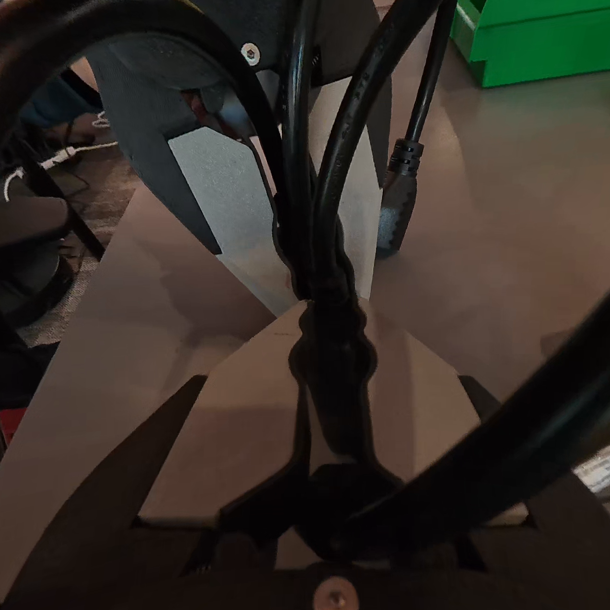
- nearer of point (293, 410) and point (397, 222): point (293, 410)
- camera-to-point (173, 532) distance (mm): 60
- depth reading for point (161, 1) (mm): 80
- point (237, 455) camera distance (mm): 73
